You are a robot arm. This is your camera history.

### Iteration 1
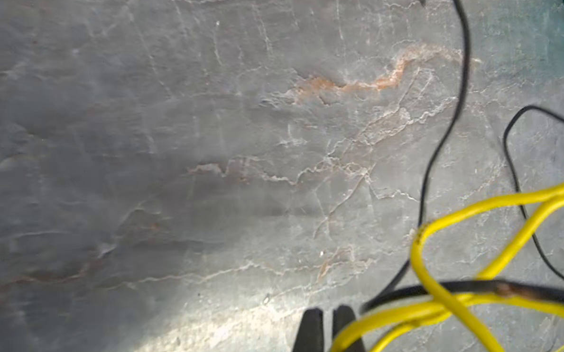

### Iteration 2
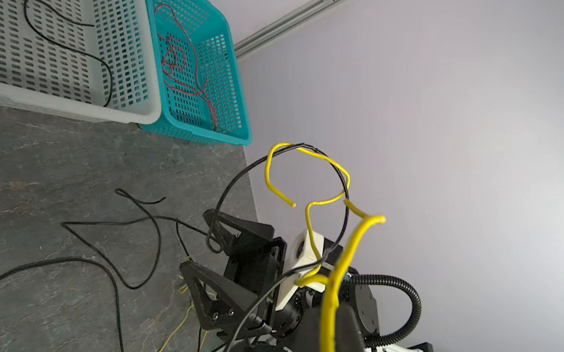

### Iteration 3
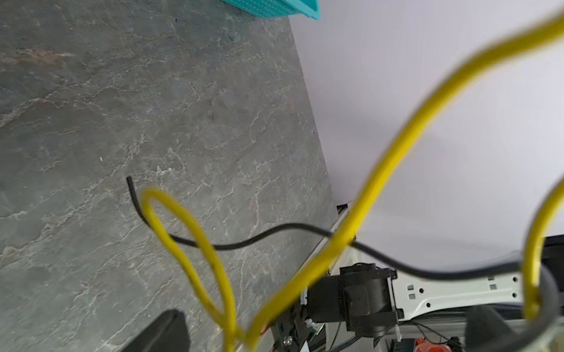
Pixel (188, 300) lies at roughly 335 millimeters from the camera.
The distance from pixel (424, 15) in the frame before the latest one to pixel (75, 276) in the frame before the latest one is 874 millimeters.
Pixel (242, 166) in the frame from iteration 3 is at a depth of 449 millimeters.
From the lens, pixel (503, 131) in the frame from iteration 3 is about 623 millimeters away.
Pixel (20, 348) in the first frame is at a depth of 114 millimeters.
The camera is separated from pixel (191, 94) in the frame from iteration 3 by 388 millimeters.
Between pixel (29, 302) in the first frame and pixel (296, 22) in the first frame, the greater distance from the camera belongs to pixel (296, 22) in the first frame.
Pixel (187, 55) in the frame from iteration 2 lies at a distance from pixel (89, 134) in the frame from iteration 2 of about 352 millimeters.
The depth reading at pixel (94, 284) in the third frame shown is 264 millimeters.
